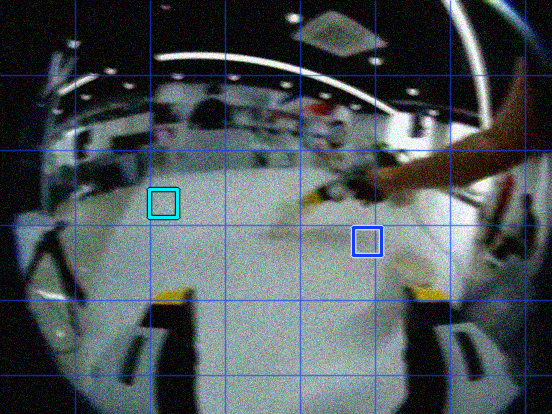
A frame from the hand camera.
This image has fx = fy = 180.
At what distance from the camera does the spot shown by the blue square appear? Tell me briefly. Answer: I'd estimate 17.9 inches.
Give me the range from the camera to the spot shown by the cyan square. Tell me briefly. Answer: Estimated at 20.5 inches.
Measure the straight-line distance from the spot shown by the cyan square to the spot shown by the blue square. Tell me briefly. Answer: Close to 26.1 inches.
